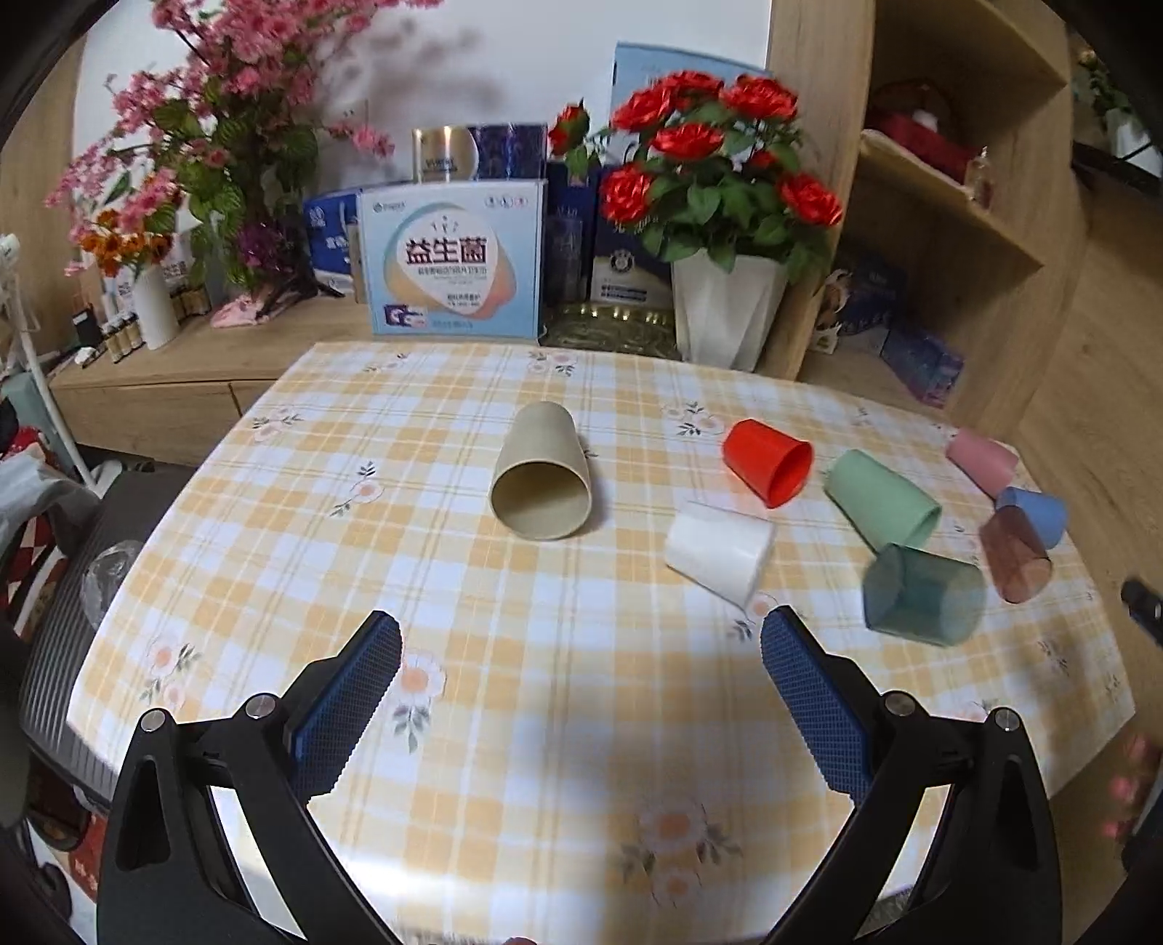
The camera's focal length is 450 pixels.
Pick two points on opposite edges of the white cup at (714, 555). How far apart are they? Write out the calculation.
Real span ≈ 5.4 cm
Edges: (704, 587), (730, 510)
Apparent span = sqrt((730 - 704)^2 + (587 - 510)^2) = 81 px
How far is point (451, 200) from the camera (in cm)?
50.1
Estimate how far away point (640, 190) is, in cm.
40.5
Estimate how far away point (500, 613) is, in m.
0.280
